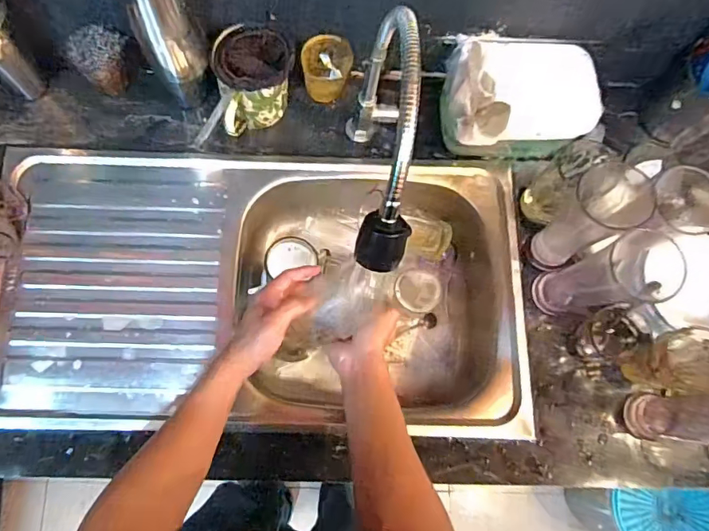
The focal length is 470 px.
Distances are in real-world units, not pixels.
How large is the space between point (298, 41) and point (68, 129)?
0.372 m

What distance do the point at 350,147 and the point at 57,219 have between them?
445mm

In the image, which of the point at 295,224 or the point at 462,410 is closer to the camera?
the point at 462,410

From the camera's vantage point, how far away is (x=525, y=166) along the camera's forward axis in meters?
0.771

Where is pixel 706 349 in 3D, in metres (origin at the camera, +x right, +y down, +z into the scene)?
(0.429, 0.107, 0.635)

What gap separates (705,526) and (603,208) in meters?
1.082

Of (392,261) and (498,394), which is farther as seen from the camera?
(498,394)

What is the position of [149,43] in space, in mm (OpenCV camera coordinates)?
(-265, -282, 591)

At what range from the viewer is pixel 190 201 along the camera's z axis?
26.15 inches

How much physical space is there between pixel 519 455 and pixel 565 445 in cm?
6.6

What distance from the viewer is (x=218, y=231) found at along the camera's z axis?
65.8cm

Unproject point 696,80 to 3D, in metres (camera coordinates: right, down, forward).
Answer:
(0.449, -0.243, 0.709)

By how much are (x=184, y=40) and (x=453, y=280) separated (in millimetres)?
526

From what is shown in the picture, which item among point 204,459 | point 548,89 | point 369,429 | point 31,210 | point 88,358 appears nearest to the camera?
point 204,459

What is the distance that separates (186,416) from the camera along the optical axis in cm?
44.5

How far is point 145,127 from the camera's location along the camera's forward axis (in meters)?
0.703

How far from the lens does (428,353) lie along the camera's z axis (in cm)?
75.7

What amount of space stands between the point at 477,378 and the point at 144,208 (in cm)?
54.1

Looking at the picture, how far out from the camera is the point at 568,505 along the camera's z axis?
4.764 ft

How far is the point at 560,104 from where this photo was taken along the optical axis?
27.71 inches

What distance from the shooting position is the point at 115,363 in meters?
0.588

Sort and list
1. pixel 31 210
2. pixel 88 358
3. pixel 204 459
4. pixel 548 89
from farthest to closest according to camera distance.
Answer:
1. pixel 548 89
2. pixel 31 210
3. pixel 88 358
4. pixel 204 459

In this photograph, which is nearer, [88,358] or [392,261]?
[392,261]
